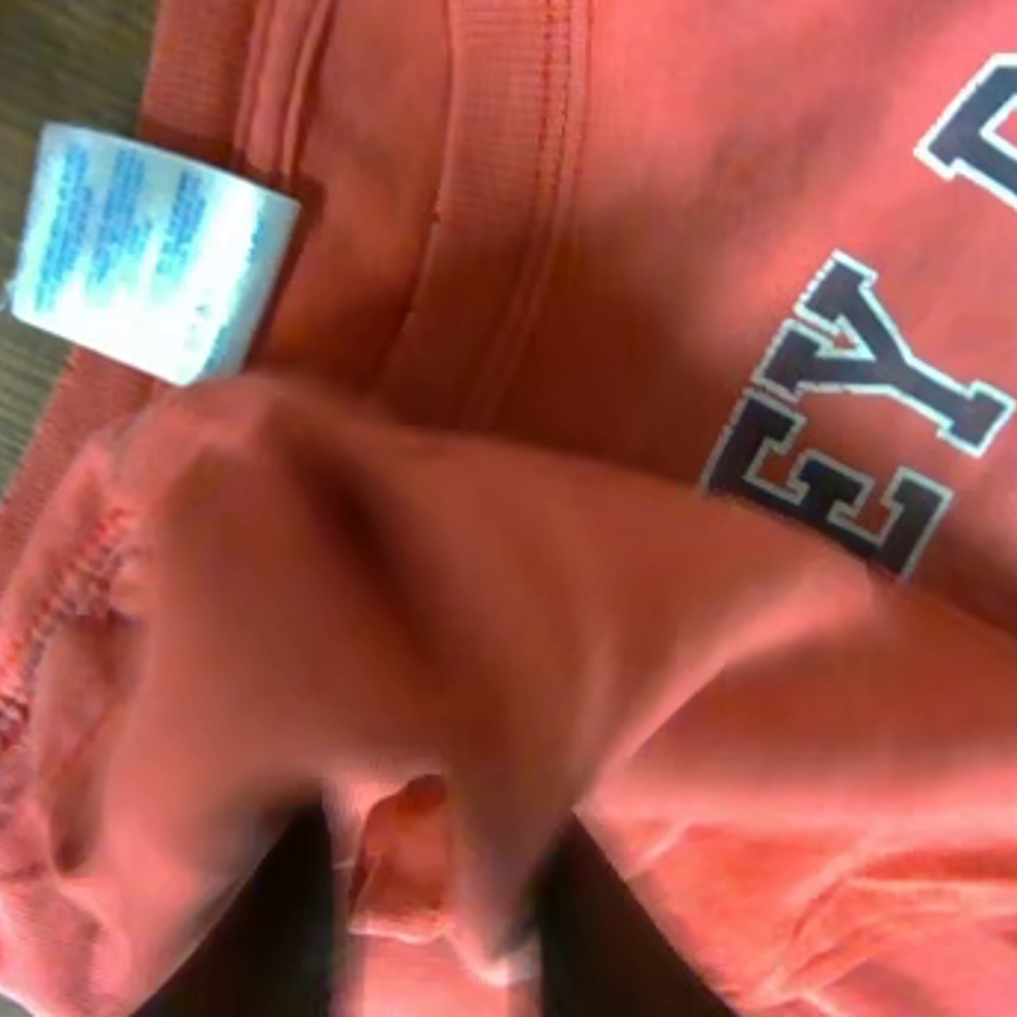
- The white label — how wide is it in reality in mm? No need to be exact.
- 37 millimeters
